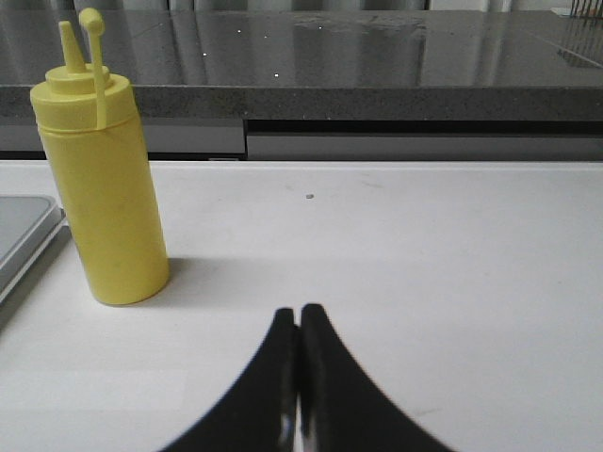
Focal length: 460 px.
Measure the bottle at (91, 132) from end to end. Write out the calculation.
Real size ≈ 20.0 cm
Endpoints: (62, 21), (135, 301)
Size in the image = √((135 − 62)² + (301 − 21)²) = 289 px
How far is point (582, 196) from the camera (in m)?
0.503
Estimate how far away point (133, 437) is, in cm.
26.8
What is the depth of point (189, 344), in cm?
32.7
